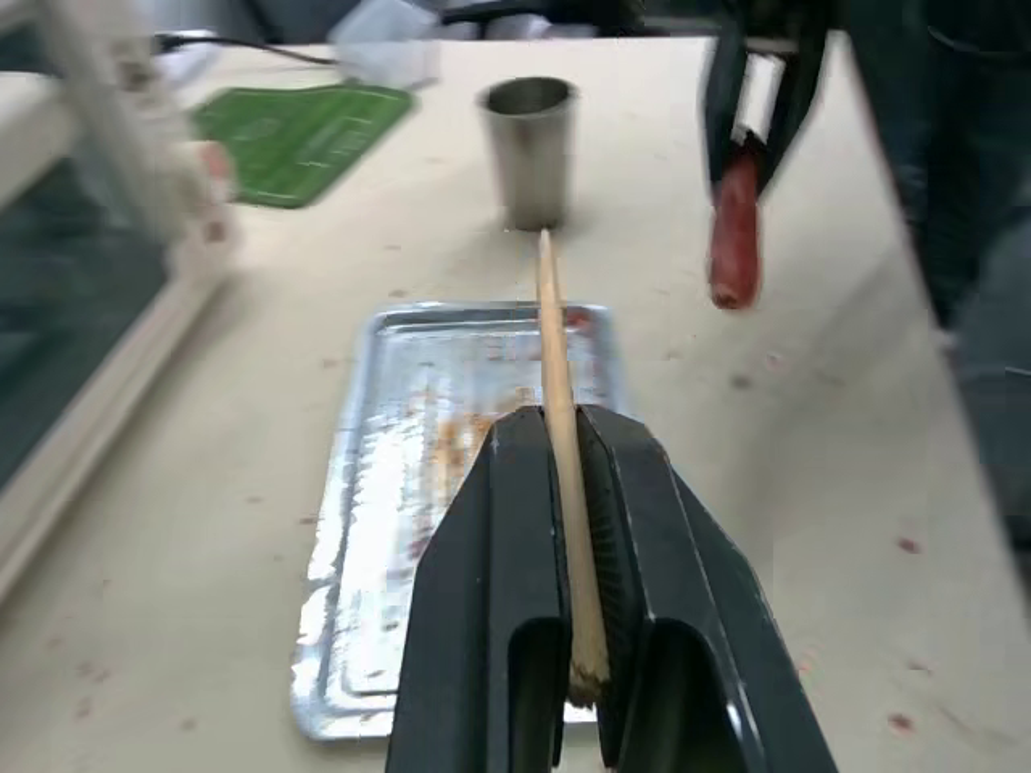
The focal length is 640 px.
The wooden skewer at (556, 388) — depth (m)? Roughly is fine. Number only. 0.10
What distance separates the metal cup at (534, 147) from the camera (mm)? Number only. 391
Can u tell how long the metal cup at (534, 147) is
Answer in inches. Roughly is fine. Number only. 4
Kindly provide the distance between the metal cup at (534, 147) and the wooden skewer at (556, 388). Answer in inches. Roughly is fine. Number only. 13
